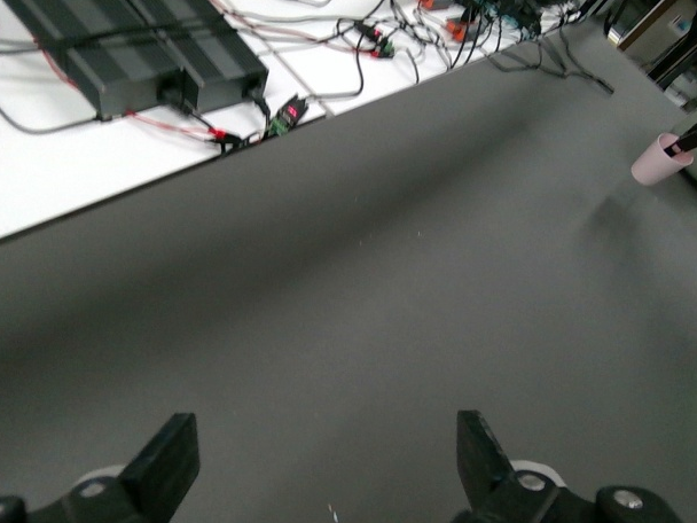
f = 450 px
the cup @ 655,163 z distance from camera: 93.5 cm
the cup @ 655,163 to the point at 17,311 straight line: 113.1 cm
viewer distance to the point at 234,75: 63.5 cm
camera range to the point at 316,256: 59.9 cm
greater camera distance (the point at 637,119, the point at 382,420): The point at 637,119
the point at 650,134 depth (from camera): 117.2 cm
proximity winner the point at 17,311 vs the point at 595,389: The point at 17,311
dist the point at 637,119 to the point at 382,420: 115.0 cm
